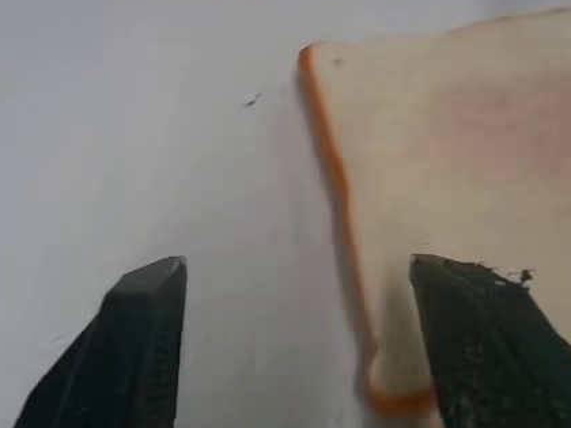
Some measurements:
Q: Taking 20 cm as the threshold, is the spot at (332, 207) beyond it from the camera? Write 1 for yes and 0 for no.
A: 0
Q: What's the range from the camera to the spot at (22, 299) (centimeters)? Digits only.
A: 13.3
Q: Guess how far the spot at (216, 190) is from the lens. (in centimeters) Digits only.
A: 15.0
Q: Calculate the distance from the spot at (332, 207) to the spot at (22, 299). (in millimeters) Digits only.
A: 84
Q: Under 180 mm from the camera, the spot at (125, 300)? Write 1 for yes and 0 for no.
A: 1
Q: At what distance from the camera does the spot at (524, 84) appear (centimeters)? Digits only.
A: 15.4
